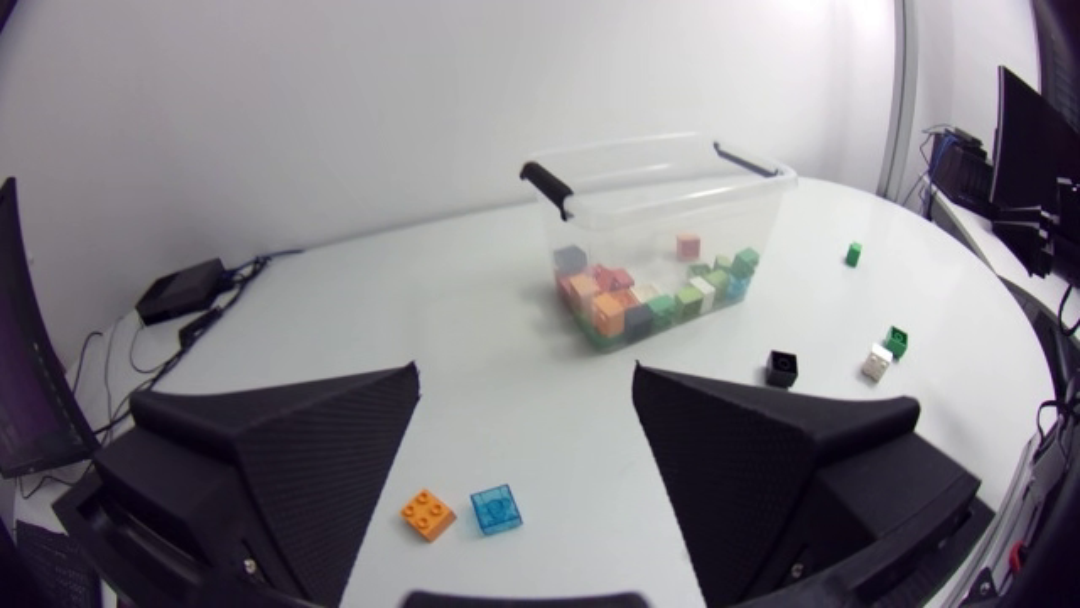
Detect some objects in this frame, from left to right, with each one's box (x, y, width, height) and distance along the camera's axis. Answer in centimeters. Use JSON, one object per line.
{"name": "orange toy brick", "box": [400, 490, 56, 52], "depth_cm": 25.1}
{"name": "translucent blue toy brick", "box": [471, 485, 52, 50], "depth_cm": 25.2}
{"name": "clear plastic bin", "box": [521, 133, 275, 217], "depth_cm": 32.2}
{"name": "orange toy brick", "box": [569, 274, 30, 37], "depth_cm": 38.3}
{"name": "orange toy brick", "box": [592, 292, 32, 46], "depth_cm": 36.9}
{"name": "white toy brick", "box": [629, 284, 33, 20], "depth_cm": 36.6}
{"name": "green toy brick", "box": [648, 294, 29, 37], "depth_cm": 39.3}
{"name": "green toy brick", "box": [675, 285, 29, 36], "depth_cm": 39.9}
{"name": "green toy brick", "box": [731, 248, 28, 31], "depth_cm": 39.7}
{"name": "black toy brick", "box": [766, 351, 32, 37], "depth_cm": 31.7}

